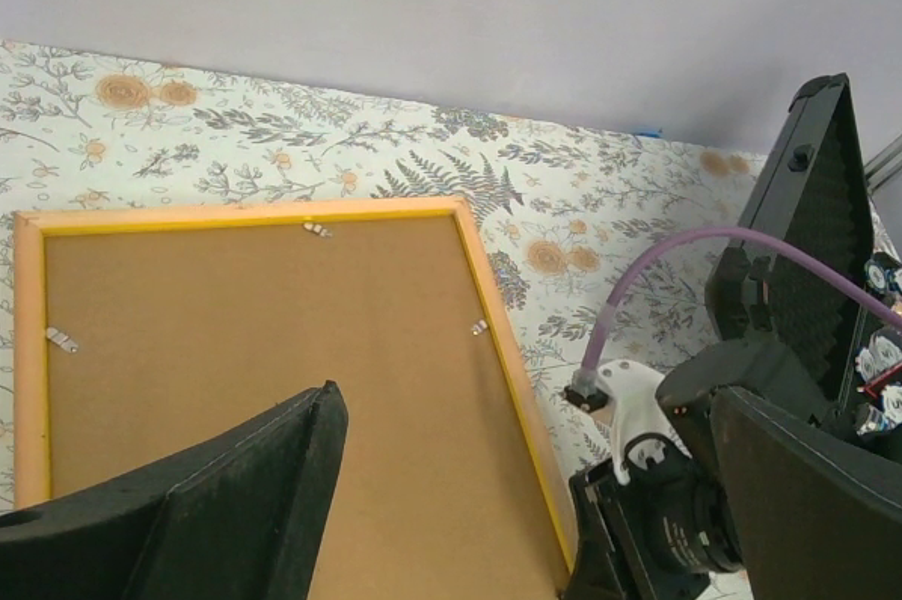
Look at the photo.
In this picture, the small metal clip at (56, 336) is left of the gripper or right?
Left.

Measure how far the brown backing board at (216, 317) is from the gripper's fingertips.
15.7 inches.

What forward distance along the gripper's axis separates the fingertips from the small metal clip at (56, 336)?
7.1 inches.

